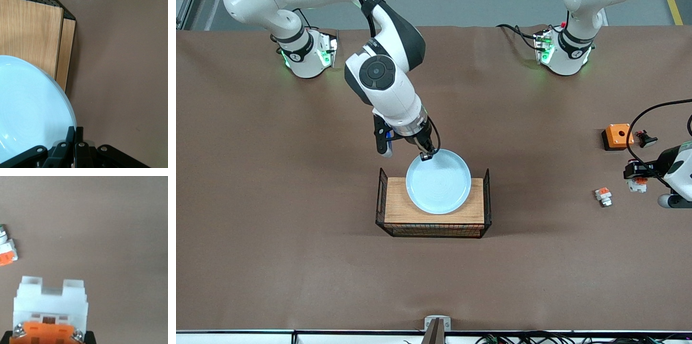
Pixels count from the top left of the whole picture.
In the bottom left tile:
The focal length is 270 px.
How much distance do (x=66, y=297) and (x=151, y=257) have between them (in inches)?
14.48

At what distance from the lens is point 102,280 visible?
1.603 ft

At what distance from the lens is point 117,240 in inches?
18.38

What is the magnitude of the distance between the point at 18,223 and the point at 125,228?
0.18 metres

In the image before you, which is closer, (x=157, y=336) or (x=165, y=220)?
(x=165, y=220)

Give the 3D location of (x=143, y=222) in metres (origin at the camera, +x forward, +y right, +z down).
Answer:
(0.461, 0.101, -0.065)

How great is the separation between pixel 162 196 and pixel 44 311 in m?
0.37

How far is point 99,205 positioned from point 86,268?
0.368 feet

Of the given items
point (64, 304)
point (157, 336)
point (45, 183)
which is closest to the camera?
point (64, 304)

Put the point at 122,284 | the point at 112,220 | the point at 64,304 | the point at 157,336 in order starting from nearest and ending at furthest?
the point at 64,304, the point at 112,220, the point at 122,284, the point at 157,336

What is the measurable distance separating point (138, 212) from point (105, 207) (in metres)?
0.06

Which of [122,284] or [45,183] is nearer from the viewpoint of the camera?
[45,183]

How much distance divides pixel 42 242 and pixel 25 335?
328mm

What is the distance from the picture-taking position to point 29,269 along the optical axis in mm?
465

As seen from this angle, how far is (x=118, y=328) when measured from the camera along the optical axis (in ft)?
1.73

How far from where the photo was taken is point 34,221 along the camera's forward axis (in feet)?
1.44

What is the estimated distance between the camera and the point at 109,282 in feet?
1.61

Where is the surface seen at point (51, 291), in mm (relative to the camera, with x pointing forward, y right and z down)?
(146, -18, 17)

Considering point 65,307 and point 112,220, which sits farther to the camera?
point 112,220

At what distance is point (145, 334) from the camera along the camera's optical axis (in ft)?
1.77

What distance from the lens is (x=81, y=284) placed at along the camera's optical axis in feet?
0.50

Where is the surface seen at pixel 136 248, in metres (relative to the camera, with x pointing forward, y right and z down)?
(0.475, 0.091, -0.021)

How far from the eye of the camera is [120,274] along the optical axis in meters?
0.49
